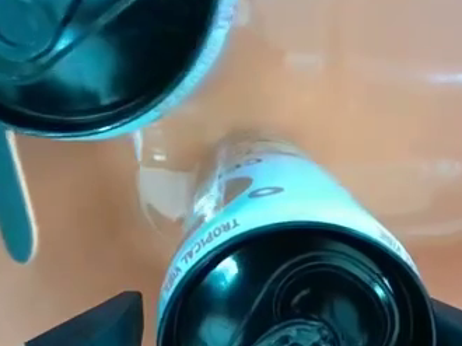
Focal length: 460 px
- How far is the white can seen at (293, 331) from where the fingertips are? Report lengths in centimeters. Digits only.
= 2.6
